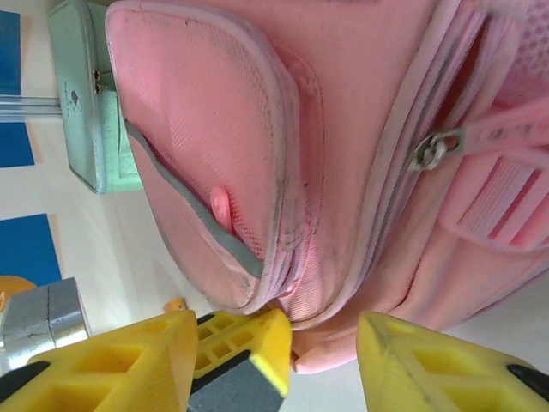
The gripper needs to line up with the mint-green zip case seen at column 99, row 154; what side-to-side move does that take? Give it in m. No need to be exact.

left 0.23 m

The gripper needs to line up with the small metal zip slider seen at column 104, row 79; what side-to-side move does that take? Give it in m. No need to be exact.

left 0.22 m

How far forward is the mint-green zip case, measured from the fingertips along where the gripper points? Give it in m. No need to be exact.

0.35 m

